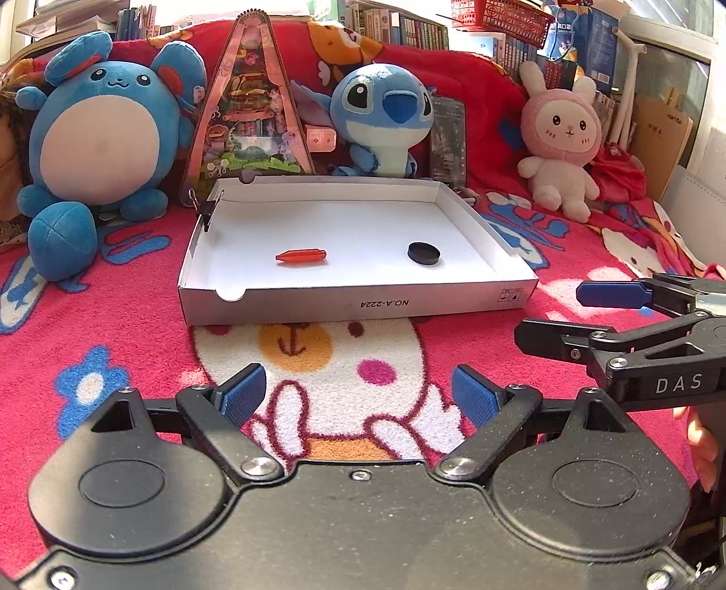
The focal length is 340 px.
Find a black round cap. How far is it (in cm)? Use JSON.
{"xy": [423, 252], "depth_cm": 34.2}
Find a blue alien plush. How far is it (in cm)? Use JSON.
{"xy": [381, 118], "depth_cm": 38.9}
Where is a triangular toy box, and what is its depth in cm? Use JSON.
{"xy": [252, 113], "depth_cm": 36.1}
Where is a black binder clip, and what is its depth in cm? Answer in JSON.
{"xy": [207, 210], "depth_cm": 30.0}
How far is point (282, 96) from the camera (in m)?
0.341
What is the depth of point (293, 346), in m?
0.230
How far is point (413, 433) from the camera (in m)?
0.188
